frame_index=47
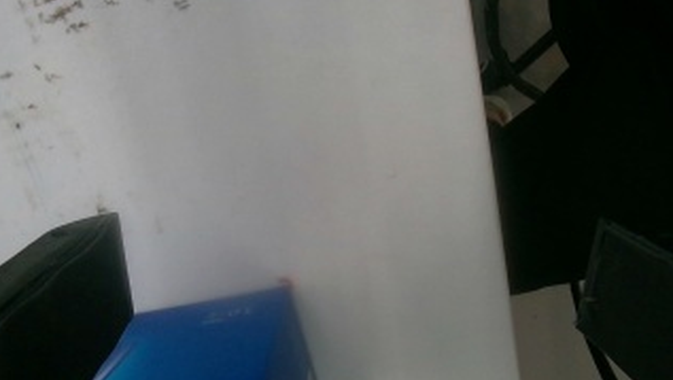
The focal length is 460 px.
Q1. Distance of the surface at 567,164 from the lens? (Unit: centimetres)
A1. About 43.1 cm.

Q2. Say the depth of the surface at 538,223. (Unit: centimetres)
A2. About 44.1 cm.

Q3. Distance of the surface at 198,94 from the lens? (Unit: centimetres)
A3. About 28.8 cm.

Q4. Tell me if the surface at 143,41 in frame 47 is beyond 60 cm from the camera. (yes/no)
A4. No.

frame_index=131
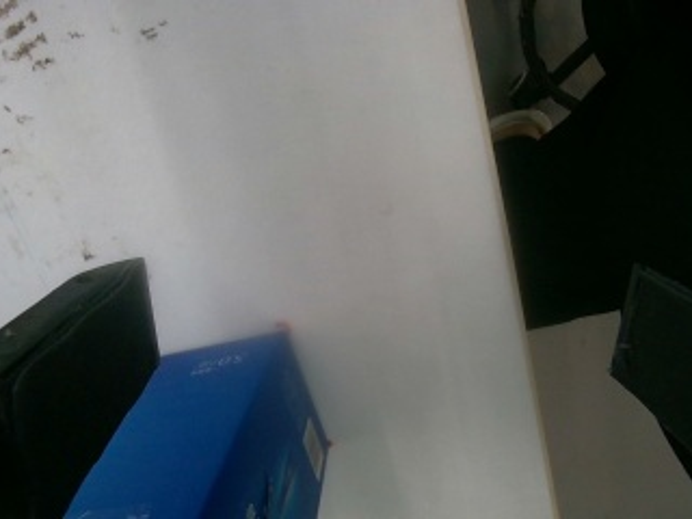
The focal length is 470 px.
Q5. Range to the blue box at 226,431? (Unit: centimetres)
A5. About 21.5 cm.

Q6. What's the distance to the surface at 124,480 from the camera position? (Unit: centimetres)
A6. About 19.8 cm.

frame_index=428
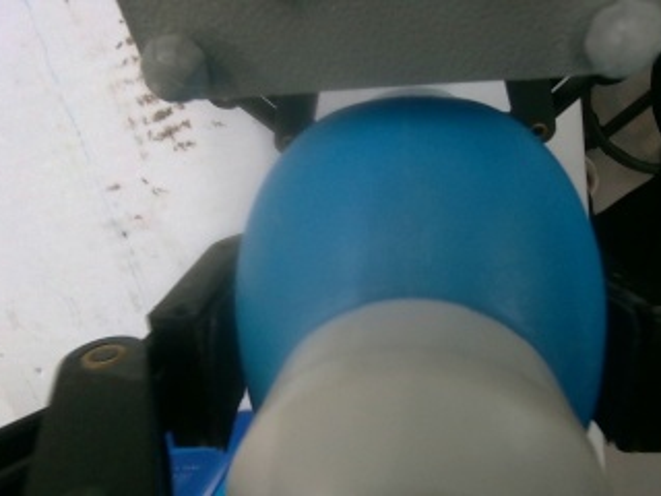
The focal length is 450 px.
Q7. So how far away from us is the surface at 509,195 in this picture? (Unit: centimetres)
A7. About 7.1 cm.

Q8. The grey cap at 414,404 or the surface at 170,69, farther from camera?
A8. The surface at 170,69.

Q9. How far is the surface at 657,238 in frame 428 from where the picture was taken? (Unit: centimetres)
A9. About 38.5 cm.

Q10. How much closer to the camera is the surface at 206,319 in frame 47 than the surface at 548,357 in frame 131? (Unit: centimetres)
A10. 77.6 cm.

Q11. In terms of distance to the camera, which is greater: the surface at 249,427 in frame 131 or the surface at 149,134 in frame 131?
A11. The surface at 149,134 in frame 131.

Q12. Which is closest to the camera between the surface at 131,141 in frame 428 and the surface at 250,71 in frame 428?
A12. The surface at 250,71 in frame 428.

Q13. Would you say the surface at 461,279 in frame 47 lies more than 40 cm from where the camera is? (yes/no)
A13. No.

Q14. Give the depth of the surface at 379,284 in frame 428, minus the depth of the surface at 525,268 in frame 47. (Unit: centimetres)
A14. -38.8 cm.

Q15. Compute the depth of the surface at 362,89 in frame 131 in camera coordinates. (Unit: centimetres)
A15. About 25.7 cm.

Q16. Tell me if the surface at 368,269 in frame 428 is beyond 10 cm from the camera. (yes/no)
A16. No.

